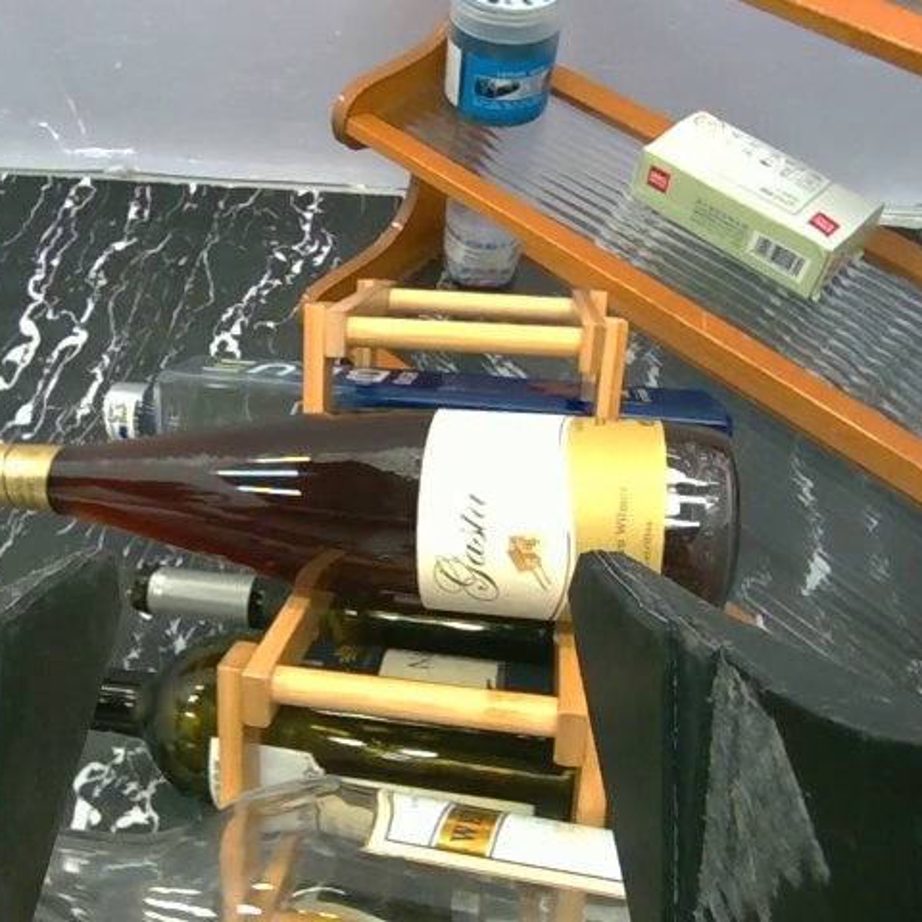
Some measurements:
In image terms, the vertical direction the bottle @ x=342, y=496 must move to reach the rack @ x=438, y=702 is down.
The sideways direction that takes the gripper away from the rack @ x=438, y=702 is left.
